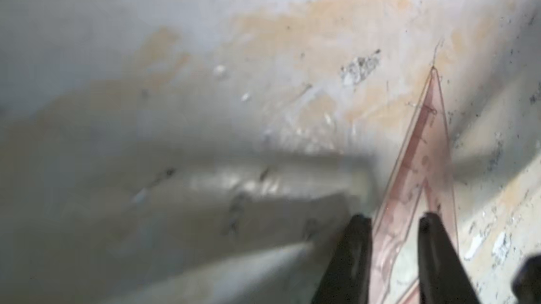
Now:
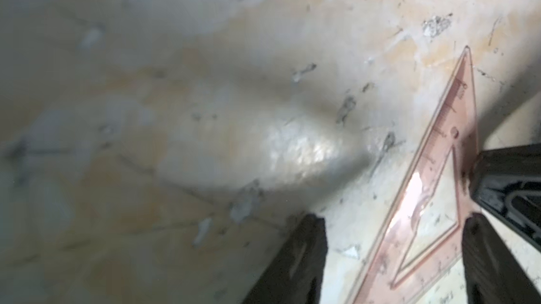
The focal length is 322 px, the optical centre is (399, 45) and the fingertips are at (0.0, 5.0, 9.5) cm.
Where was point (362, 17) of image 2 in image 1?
[245, 84]
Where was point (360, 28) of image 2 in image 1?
[244, 100]
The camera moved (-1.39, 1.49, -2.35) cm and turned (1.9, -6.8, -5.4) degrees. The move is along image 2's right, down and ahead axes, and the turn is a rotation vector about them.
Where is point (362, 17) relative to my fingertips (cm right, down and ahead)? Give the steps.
In image 1: (245, 84)
Lens distortion: small
Corrected for the turn = (245, 84) rotated by (-1.9, 6.8, 5.4) degrees = (286, 80)
Shift in x = 286 - 362 = -76 px
Pixels from centre = 286 - 399 = -113 px
Depth = (focal length × move right - pixels from centre × move ahead) / shift = (322 × (-1.39) - (-113) × (-2.35)) / (-76) = (-447.58 - 265.55) / (-76) = -713.13 / (-76) = 9.4 cm
Right of the camera = (x - centre x) × depth / focal length = (362 - 399) × 9.4 / 322 = -1.1 cm
Down from the camera = (y - centre y) × depth / focal length = (17 - 45) × 9.4 / 322 = -0.8 cm
Offset = (right, down, depth) - fingertips = (-1.1, -0.8, 9.4) - (0.0, 5.0, 9.5) = (-1.1, -5.8, -0.1) cm
Would the fingertips close on that exact spot? no
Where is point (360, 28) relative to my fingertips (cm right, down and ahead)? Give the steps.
In image 1: (244, 100)
Lens distortion: small
Corrected for the turn = (244, 100) rotated by (-1.9, 6.8, 5.4) degrees = (283, 96)
Shift in x = 283 - 360 = -77 px
Pixels from centre = 283 - 399 = -116 px
Depth = (focal length × move right - pixels from centre × move ahead) / shift = (322 × (-1.39) - (-116) × (-2.35)) / (-77) = (-447.58 - 272.6) / (-77) = -720.18 / (-77) = 9.4 cm
Right of the camera = (x - centre x) × depth / focal length = (360 - 399) × 9.4 / 322 = -1.1 cm
Down from the camera = (y - centre y) × depth / focal length = (28 - 45) × 9.4 / 322 = -0.5 cm
Offset = (right, down, depth) - fingertips = (-1.1, -0.5, 9.4) - (0.0, 5.0, 9.5) = (-1.1, -5.5, -0.1) cm
Would the fingertips close on that exact spot? no
